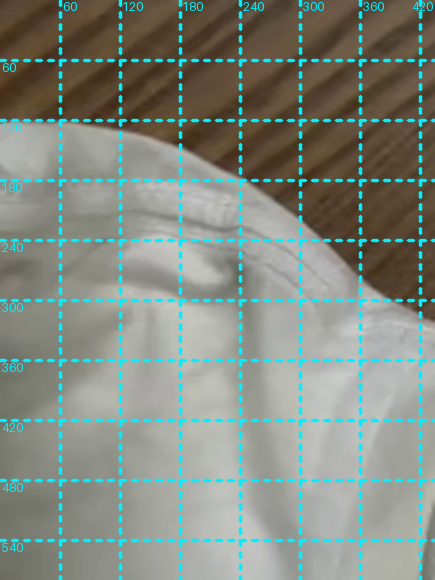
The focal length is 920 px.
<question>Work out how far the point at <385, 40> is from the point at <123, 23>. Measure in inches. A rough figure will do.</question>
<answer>about 2 inches</answer>
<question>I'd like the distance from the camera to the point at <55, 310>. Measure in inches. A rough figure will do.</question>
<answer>about 6 inches</answer>
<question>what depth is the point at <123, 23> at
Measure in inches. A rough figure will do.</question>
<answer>about 7 inches</answer>
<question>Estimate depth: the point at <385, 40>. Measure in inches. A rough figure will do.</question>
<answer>about 6 inches</answer>
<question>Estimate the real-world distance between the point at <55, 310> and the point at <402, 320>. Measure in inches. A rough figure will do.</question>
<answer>about 2 inches</answer>
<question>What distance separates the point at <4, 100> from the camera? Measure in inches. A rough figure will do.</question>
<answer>about 7 inches</answer>
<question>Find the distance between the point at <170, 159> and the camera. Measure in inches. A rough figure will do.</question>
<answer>about 6 inches</answer>
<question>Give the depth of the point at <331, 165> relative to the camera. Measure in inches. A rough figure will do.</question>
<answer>about 6 inches</answer>
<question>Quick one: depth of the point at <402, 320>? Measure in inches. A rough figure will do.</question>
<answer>about 6 inches</answer>
